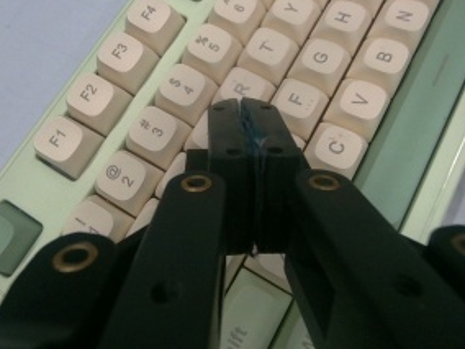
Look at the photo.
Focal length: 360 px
**Question:** If this photo were flipped horizontally, which side would the keyboard at pixel <367, 41> be on, right or left?
**Answer:** Left.

**Question:** Is the list [the key at pixel <66, 141>, the green space bar at pixel <403, 146>] already sorted by image x from smallest to largest, with x growing rightward?
**Answer:** Yes.

**Question:** Of the green space bar at pixel <403, 146> and the key at pixel <66, 141>, how many sit further right in the photo than the key at pixel <66, 141>: one or none?
**Answer:** One.

